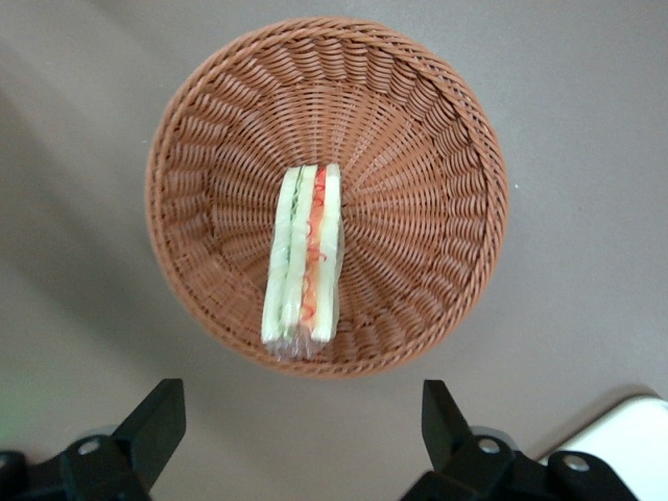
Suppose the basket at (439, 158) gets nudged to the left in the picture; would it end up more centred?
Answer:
Yes.
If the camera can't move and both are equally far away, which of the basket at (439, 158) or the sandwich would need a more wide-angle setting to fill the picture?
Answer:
The basket.
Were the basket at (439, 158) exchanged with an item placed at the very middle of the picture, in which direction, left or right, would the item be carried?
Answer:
Right.
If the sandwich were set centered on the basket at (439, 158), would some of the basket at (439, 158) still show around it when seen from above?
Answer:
Yes.
